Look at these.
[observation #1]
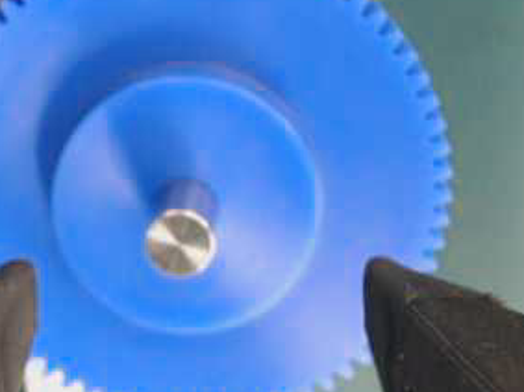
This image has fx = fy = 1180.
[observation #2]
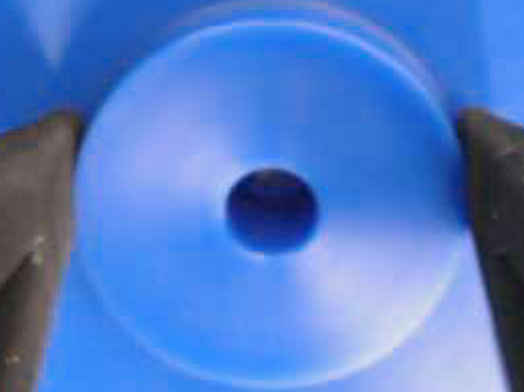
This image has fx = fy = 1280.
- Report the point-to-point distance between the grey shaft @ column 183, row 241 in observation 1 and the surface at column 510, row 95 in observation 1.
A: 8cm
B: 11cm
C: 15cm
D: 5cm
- B: 11cm
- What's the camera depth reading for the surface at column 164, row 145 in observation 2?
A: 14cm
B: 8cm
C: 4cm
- A: 14cm
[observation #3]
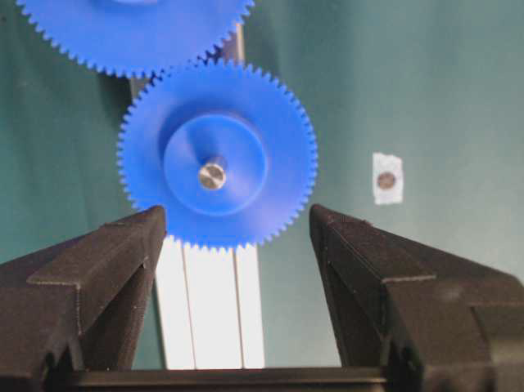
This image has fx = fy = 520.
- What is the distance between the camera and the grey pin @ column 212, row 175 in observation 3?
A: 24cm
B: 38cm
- A: 24cm
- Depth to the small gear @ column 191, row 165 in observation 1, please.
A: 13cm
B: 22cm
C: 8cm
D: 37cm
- B: 22cm
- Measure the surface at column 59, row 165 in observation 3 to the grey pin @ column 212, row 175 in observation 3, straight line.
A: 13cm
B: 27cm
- A: 13cm
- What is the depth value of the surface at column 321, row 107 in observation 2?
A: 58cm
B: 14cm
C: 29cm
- B: 14cm
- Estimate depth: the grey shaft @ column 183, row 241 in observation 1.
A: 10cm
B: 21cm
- B: 21cm
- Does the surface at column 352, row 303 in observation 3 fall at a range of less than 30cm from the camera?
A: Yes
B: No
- A: Yes
